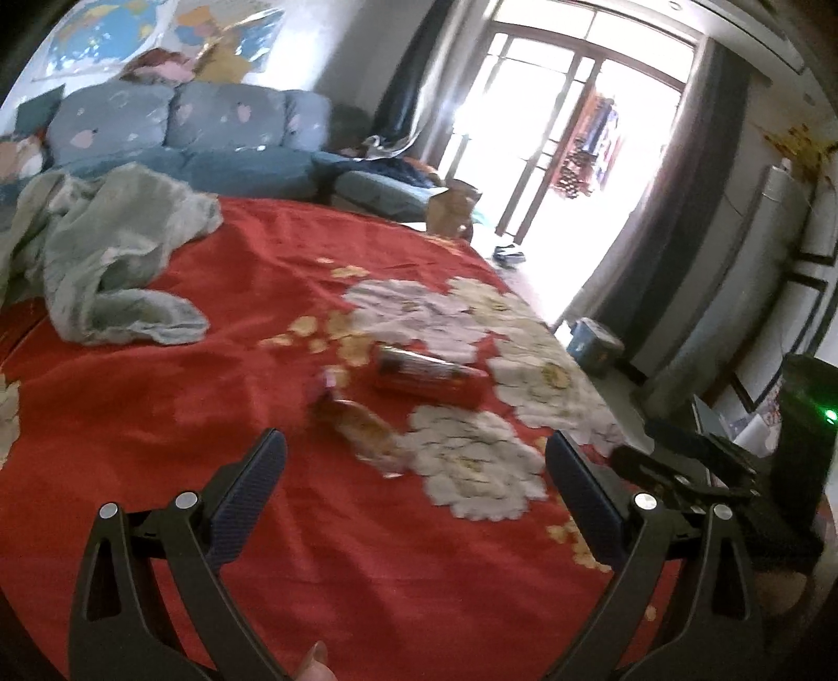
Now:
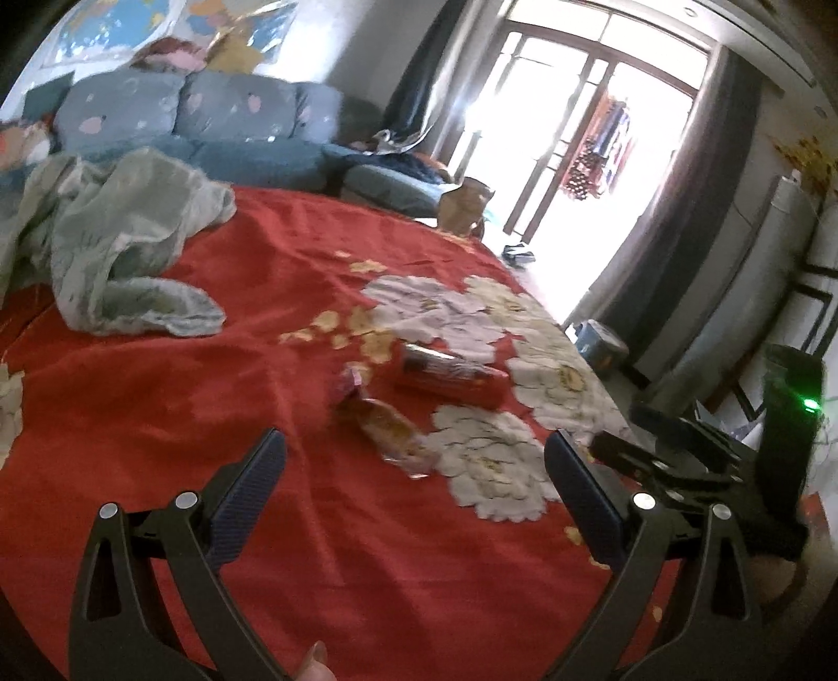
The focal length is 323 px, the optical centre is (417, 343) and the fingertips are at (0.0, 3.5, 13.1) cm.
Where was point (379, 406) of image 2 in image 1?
[353, 407]
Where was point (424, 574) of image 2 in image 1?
[398, 573]
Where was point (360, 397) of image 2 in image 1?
[332, 398]
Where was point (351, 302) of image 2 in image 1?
[330, 307]
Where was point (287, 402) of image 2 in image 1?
[264, 405]
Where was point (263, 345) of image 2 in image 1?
[242, 351]
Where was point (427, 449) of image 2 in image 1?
[403, 448]
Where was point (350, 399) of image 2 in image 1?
[323, 400]
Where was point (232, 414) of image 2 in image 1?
[213, 417]
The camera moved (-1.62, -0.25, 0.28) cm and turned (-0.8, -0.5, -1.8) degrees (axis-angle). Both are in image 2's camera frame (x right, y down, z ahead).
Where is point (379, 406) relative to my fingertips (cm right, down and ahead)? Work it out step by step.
Match in image 1: (353, 407)
Lens distortion: small
With the camera's turn undone = (353, 407) rotated by (0.8, 0.5, 1.8) degrees = (354, 400)
Disparity in x = 354 − 379 = -25 px
Pixels from centre = 354 − 417 = -63 px
Depth = (focal length × move right − pixels from centre × move ahead) ÷ disparity = (323 × (-1.62) − (-63) × 0.28) ÷ (-25) = (-523.26 − (-17.64)) ÷ (-25) = -505.62 ÷ (-25) = 20.2 cm
Right of the camera = (x − centre x) × depth ÷ focal length = (379 − 417) × 20.2 ÷ 323 = -2.4 cm
Down from the camera = (y − centre y) × depth ÷ focal length = (406 − 343) × 20.2 ÷ 323 = 3.9 cm
From the fingertips = (right, down, depth) − fingertips = (-2.4, 3.9, 20.2) − (0.0, 3.5, 13.1) = (-2.4, 0.4, 7.1) cm
Between the fingers? no
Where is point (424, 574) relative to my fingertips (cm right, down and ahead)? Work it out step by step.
Match in image 1: (398, 573)
Lens distortion: too large to triangulate
Estimated depth ≈ 13.7 cm
Right of the camera ≈ 0.4 cm
Down from the camera ≈ 12.1 cm
From the fingertips = (right, down, depth) − fingertips = (0.4, 12.1, 13.7) − (0.0, 3.5, 13.1) = (0.4, 8.6, 0.6) cm
Between the fingers? no
